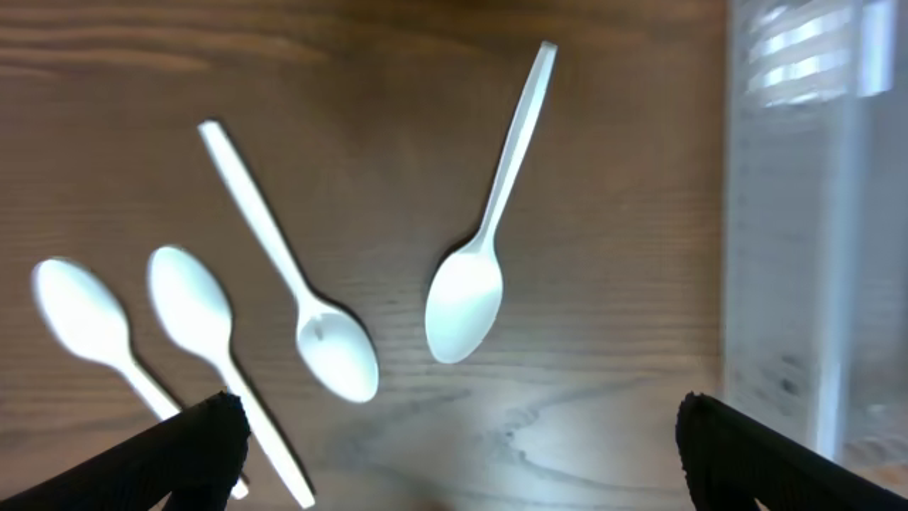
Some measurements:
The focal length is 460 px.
Which way, and how far, should the hand shift sideways to be centered on the white plastic spoon at 80,307?
=> Left: 207 millimeters.
Please estimate how far the white plastic spoon at 80,307 lies ahead of the gripper tips along its pointing axis.
=> ~141 millimeters.
